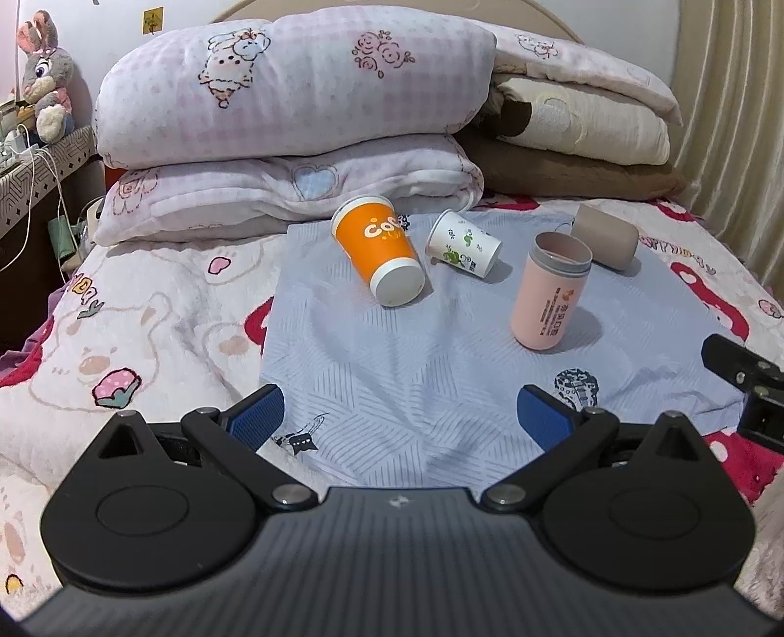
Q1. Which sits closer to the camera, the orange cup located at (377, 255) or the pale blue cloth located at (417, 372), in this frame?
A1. It's the pale blue cloth.

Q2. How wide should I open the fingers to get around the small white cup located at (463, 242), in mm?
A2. roughly 57 millimeters

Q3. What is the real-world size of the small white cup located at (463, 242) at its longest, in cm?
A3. 8.5 centimeters or so.

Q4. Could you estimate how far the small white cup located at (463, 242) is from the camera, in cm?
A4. The camera is 42.4 centimeters from the small white cup located at (463, 242).

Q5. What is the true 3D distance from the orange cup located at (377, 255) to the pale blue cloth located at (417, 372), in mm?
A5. Best guess: 132 millimeters.

